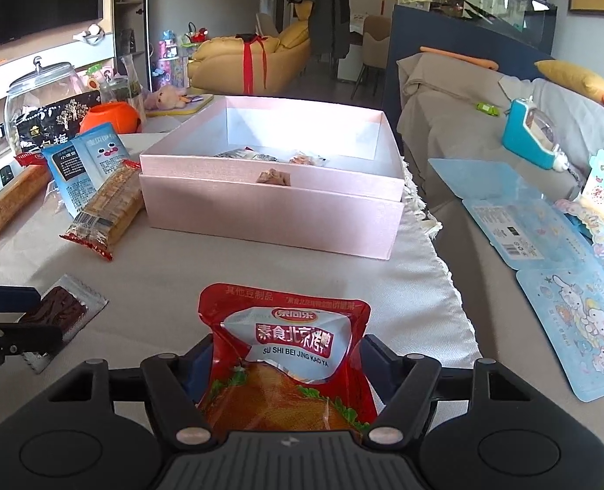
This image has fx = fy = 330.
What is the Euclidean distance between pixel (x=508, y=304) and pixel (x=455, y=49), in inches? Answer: Just about 66.3in.
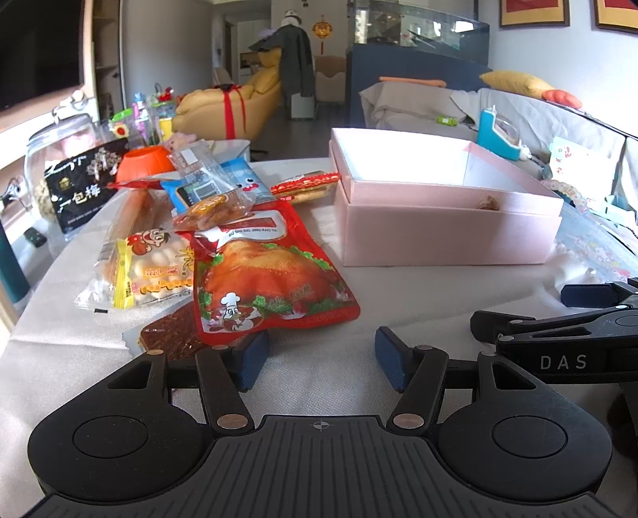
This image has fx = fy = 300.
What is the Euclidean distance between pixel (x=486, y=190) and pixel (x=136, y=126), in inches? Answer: Just about 30.2in.
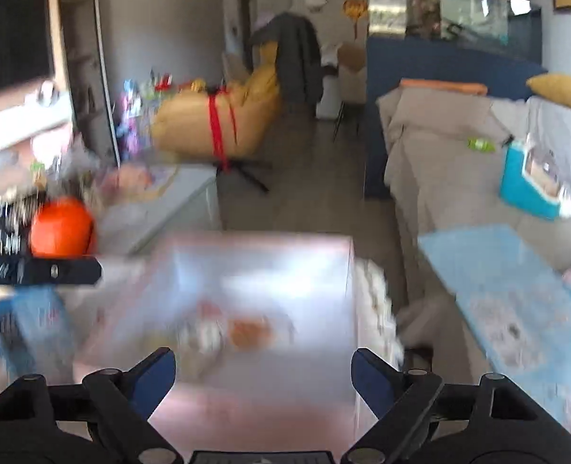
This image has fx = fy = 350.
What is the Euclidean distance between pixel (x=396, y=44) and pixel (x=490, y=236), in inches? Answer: Just about 50.1in.
